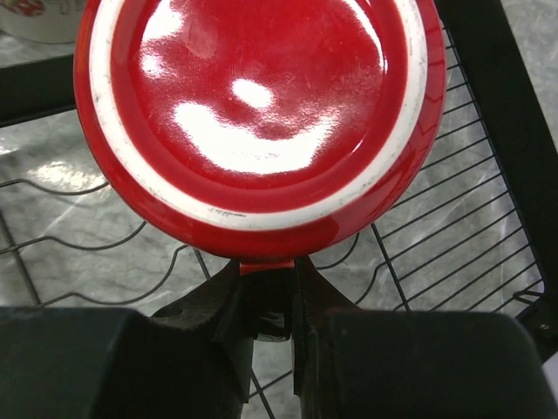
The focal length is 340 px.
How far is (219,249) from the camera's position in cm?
7.6

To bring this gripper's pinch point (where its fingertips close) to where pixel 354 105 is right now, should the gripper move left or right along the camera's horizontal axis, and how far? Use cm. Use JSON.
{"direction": "right", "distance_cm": 2.1}

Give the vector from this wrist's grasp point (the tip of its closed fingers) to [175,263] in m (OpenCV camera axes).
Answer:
(-0.070, 0.019, 0.085)

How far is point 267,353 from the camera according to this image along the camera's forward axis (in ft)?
0.74

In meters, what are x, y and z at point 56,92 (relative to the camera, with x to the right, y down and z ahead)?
(-0.124, -0.062, 0.183)

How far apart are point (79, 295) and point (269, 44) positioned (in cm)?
20.4

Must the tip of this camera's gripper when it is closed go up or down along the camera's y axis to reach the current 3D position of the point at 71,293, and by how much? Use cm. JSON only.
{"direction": "down", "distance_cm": 3.5}

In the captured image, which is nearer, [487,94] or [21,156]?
[21,156]

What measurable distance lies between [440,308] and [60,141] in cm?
30.2

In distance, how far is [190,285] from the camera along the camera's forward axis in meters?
0.24

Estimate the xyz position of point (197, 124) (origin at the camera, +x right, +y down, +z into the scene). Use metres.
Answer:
(-0.019, -0.018, 0.073)

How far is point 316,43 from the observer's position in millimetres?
79

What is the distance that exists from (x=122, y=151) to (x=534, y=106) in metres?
0.31

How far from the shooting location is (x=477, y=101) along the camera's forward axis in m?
0.31

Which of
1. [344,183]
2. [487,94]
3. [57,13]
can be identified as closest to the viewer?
[344,183]

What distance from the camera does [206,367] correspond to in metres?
0.05

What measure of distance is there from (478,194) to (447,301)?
100 millimetres

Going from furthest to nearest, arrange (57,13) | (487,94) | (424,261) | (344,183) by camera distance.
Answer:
(487,94) → (424,261) → (57,13) → (344,183)

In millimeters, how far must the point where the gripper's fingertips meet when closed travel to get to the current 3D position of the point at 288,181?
82

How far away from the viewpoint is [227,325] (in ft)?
0.23

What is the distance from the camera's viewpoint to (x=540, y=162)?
0.28 metres

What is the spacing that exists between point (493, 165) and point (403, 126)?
286 millimetres

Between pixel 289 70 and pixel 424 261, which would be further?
pixel 424 261

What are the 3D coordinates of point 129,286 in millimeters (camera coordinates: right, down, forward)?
(-103, 52, 223)

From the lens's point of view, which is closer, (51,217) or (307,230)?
(307,230)

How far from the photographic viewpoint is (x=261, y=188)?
0.232 feet
